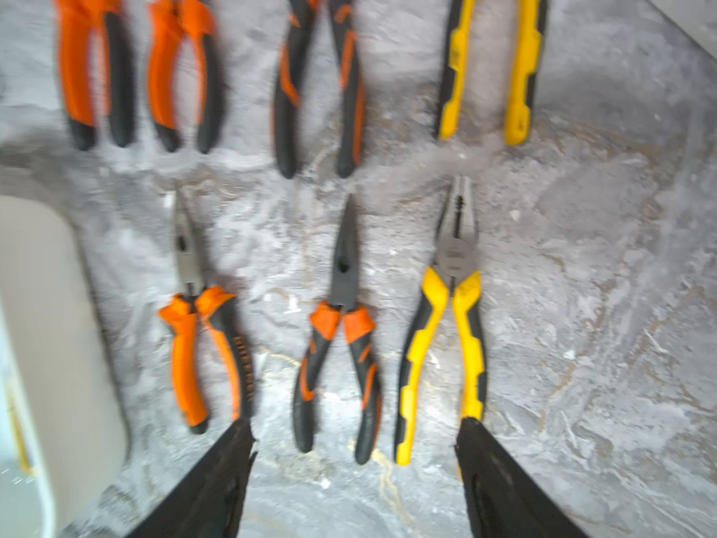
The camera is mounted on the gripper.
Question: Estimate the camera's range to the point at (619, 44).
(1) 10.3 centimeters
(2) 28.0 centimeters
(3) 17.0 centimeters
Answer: (3) 17.0 centimeters

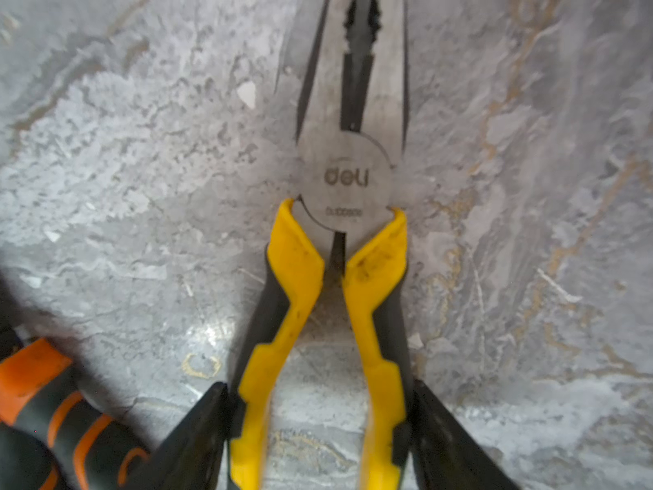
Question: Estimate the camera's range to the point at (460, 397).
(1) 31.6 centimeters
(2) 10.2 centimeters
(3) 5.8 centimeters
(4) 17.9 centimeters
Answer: (2) 10.2 centimeters

